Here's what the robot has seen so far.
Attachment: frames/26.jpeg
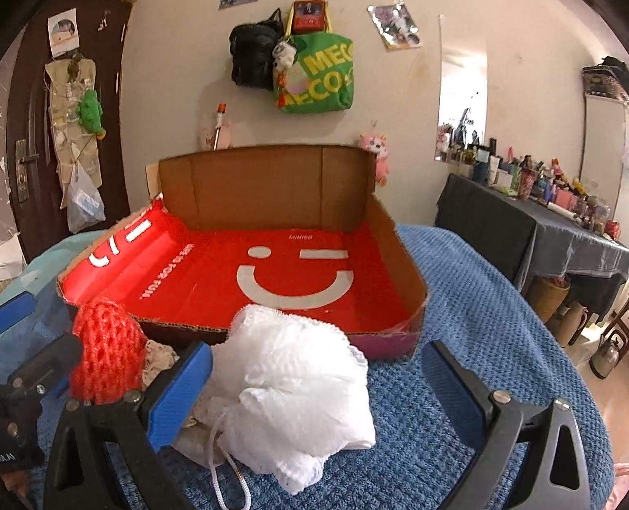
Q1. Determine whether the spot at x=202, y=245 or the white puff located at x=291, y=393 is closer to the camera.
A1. the white puff located at x=291, y=393

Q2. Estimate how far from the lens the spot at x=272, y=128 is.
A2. approx. 1064 mm

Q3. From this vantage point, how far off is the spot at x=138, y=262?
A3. approx. 281 mm

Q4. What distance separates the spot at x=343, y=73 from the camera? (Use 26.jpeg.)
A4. approx. 823 mm

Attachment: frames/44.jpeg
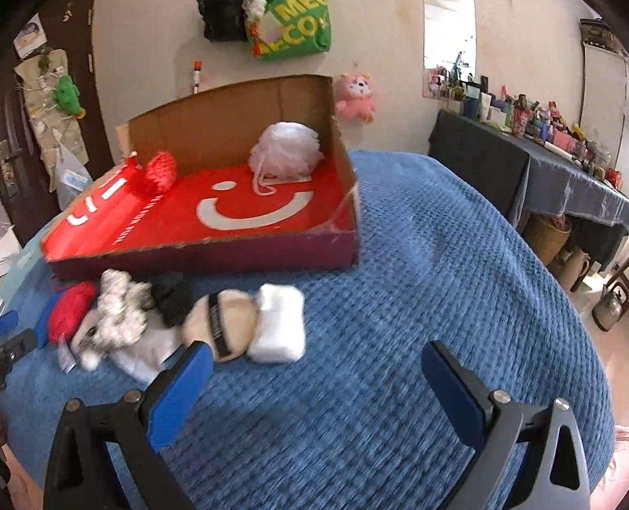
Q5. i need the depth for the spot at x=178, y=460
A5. approx. 84 mm

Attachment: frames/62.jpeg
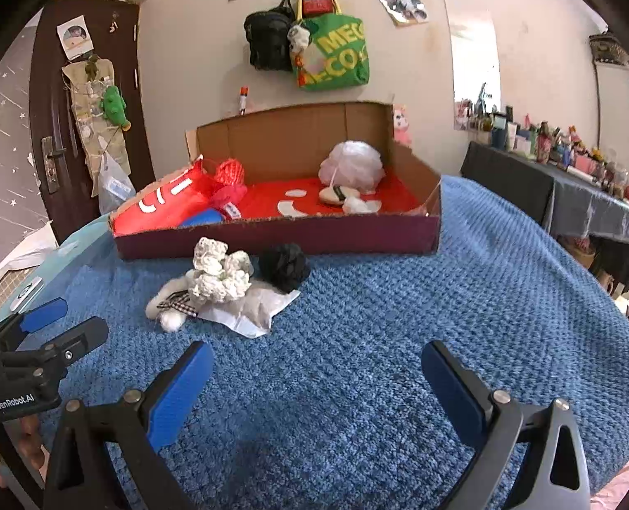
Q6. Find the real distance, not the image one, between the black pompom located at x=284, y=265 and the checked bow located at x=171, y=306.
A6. approx. 91 mm

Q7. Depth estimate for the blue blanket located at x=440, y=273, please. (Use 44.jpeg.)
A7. approx. 180 mm

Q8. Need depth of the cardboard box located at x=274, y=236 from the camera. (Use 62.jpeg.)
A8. approx. 209 mm

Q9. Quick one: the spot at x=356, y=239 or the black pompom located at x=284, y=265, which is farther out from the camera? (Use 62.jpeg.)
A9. the spot at x=356, y=239

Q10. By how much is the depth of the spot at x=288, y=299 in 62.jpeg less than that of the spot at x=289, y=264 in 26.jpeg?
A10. 137 mm

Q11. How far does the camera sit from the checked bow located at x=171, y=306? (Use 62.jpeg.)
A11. approx. 163 mm

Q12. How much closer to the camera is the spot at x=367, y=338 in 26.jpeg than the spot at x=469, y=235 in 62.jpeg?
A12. 81 mm

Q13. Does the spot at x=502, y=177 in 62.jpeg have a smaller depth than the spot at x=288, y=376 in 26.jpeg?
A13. no

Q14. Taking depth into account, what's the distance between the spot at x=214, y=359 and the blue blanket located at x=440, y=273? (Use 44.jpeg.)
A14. approx. 170 mm

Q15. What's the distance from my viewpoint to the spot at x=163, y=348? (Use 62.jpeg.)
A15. approx. 141 mm

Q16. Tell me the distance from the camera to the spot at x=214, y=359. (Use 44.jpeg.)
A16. approx. 130 mm

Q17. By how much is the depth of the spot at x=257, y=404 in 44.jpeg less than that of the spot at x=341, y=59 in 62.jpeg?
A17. 700 mm

